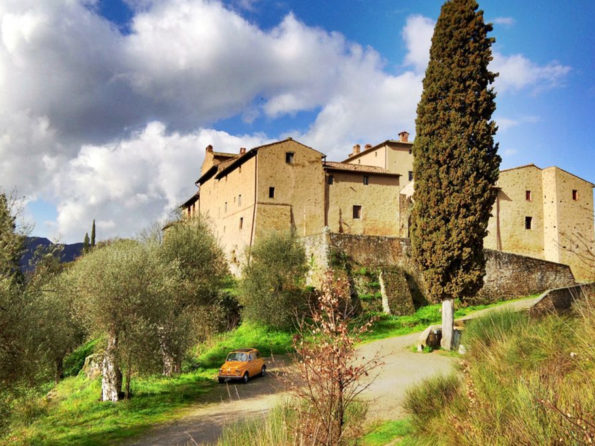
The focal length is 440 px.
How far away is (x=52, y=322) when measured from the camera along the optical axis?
13.5 m

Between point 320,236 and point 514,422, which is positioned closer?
point 514,422

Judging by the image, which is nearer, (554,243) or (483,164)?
(483,164)

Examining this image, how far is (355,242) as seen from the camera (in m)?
28.1

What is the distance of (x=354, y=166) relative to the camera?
3680cm

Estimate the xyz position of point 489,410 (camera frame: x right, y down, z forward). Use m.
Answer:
(2.61, 2.55, 5.95)

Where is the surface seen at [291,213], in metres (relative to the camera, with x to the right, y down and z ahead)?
(-0.46, -0.75, 33.62)

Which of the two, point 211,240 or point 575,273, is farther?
point 575,273

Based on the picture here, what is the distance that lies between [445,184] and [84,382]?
18567 millimetres

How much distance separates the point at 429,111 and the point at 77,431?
1741 cm

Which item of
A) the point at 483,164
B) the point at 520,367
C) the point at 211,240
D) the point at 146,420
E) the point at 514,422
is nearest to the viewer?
the point at 514,422

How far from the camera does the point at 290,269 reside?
25170 mm

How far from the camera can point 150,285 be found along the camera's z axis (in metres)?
15.5

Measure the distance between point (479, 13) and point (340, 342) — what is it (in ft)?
59.8

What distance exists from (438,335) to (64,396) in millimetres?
16115

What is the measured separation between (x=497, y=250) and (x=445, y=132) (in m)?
16.7

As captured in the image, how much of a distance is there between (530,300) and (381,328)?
9945 millimetres

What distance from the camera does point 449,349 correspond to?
1795cm

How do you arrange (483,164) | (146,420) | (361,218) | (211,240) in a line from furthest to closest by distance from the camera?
(361,218) → (211,240) → (483,164) → (146,420)

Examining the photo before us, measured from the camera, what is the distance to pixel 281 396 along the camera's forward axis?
246 inches

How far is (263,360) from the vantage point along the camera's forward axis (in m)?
19.7

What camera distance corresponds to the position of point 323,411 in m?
5.20

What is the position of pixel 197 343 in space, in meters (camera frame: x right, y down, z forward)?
(-5.18, 6.26, 22.64)
